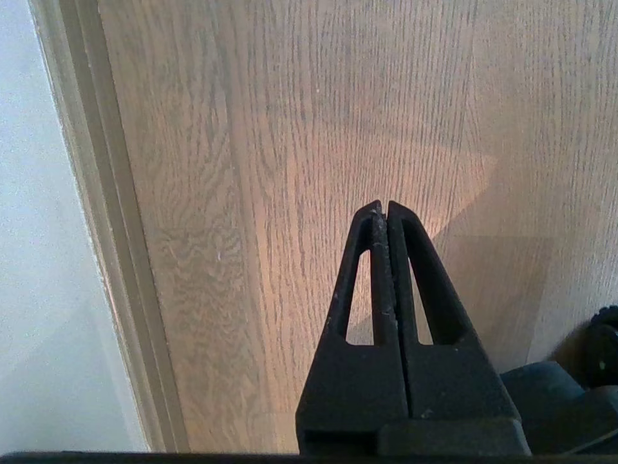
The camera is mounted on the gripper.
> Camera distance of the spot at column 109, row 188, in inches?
17.5 inches
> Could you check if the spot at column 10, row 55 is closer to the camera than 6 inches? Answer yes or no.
No
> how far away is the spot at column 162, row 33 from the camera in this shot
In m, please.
0.427 meters
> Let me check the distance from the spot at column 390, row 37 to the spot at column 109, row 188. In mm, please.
319 millimeters
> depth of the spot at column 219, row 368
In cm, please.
59.5 centimeters
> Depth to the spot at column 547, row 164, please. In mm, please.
446 millimeters
